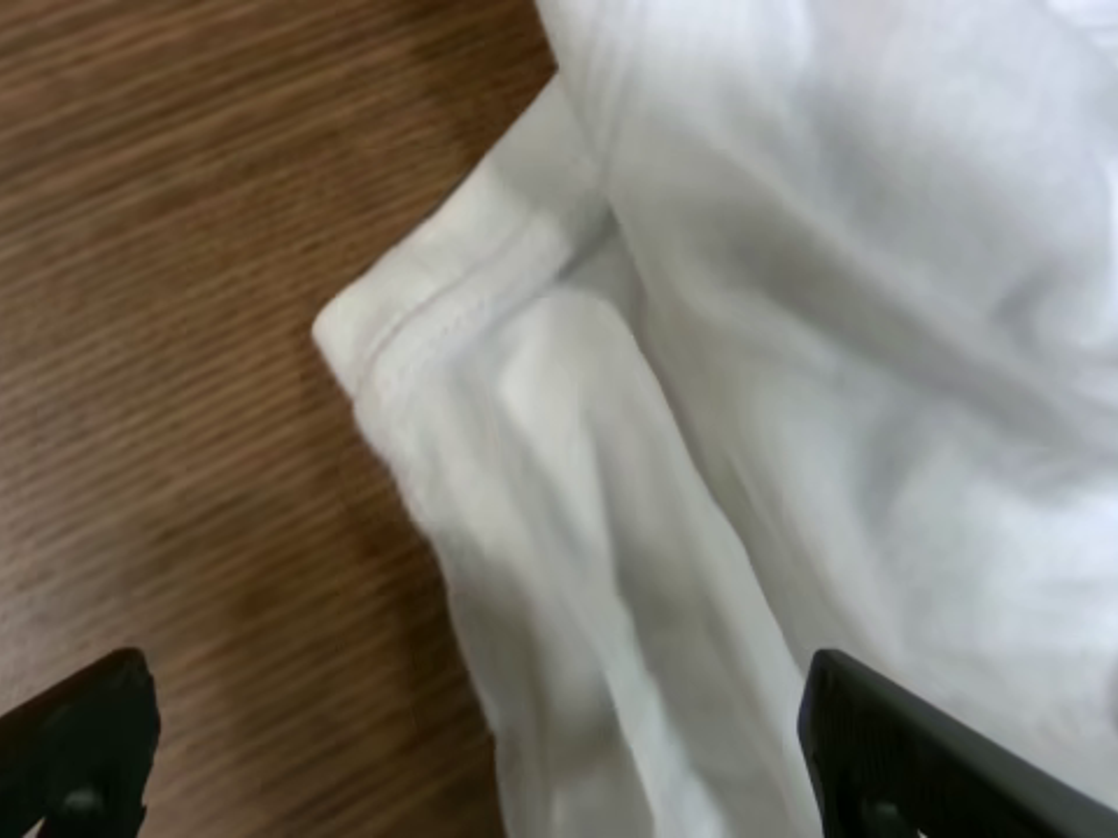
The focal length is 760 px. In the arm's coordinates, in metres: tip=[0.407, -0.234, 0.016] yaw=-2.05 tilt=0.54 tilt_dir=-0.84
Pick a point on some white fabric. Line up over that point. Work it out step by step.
White fabric: pixel (781, 361)
Going straight down, the gripper lands at: (444, 637)
Offset right in the picture ≈ 0.058 m
Offset up in the picture ≈ 0.047 m
Picture right, in the arm's axes = (cos(yaw), sin(yaw)) = (cos(-2.05), sin(-2.05)) = (-0.461, -0.887)
Picture up, in the arm's axes = (-sin(yaw), cos(yaw)) = (0.887, -0.461)
Move = offset right · picture right + offset up · picture up = 0.058 · (-0.461, -0.887) + 0.047 · (0.887, -0.461) = (0.015, -0.073) m
Goal = tip + move = (0.407, -0.234) + (0.015, -0.073) = (0.422, -0.307) m
Distance to move = √(0.015² + (-0.073)²) = 0.075 m
Lined up before moving (within 0.02 m)? 0.075 ≥ 0.02, so no
